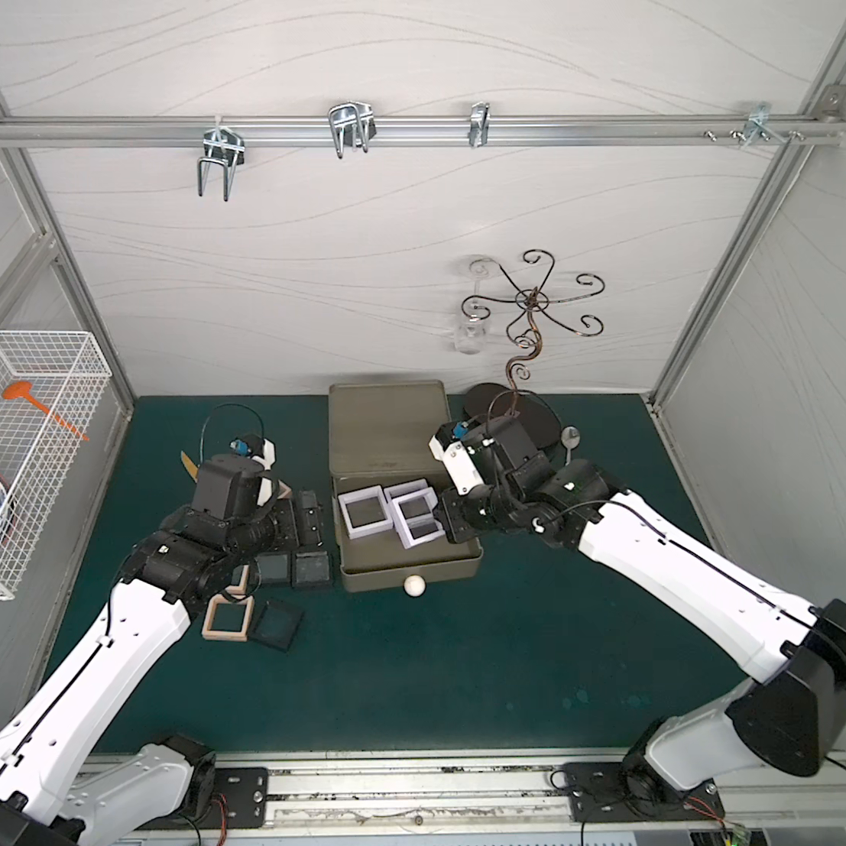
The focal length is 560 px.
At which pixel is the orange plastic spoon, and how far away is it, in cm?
(19, 390), 80.0 cm
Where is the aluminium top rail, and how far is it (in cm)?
(478, 126), 80.0 cm
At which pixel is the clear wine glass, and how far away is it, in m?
(477, 270), 0.974 m
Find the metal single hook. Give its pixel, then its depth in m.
(479, 124), 0.803 m
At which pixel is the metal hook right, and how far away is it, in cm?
(758, 119), 78.0 cm
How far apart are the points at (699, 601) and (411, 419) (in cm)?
52.1
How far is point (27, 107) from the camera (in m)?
0.82
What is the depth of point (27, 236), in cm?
92.1
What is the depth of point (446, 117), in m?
0.83
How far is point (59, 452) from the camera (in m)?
0.69
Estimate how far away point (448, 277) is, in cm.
102.5
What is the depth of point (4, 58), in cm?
77.5
